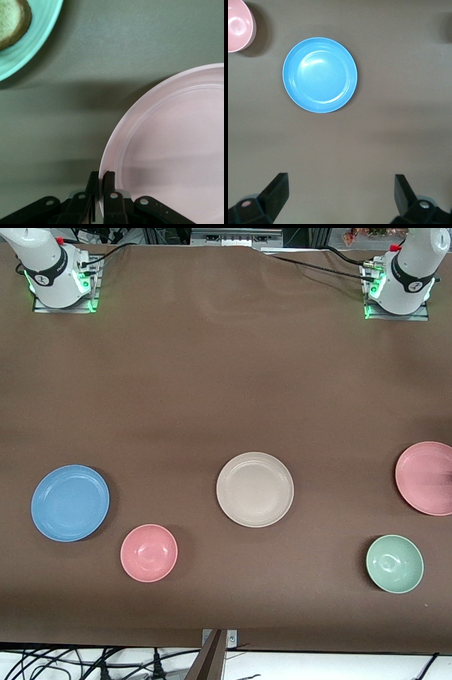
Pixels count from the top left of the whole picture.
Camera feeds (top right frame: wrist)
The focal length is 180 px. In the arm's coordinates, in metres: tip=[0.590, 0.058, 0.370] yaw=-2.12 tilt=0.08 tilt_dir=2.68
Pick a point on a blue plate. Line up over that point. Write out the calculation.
Blue plate: pixel (320, 74)
Where the gripper would land: (349, 108)
Offset right in the picture ≈ -0.079 m
Offset up in the picture ≈ 0.099 m
Picture right, in the arm's axes = (cos(yaw), sin(yaw)) = (cos(-2.12), sin(-2.12)) = (-0.522, -0.853)
Picture up, in the arm's axes = (-sin(yaw), cos(yaw)) = (0.853, -0.522)
Move = offset right × picture right + offset up × picture up = -0.079 × (-0.522, -0.853) + 0.099 × (0.853, -0.522) = (0.126, 0.016) m
New position = tip + move = (0.590, 0.058) + (0.126, 0.016) = (0.716, 0.074) m
Distance to move = √(0.126² + 0.016²) = 0.127 m
Lined up before the move (within 0.02 m)? 0.127 ≥ 0.02, so no
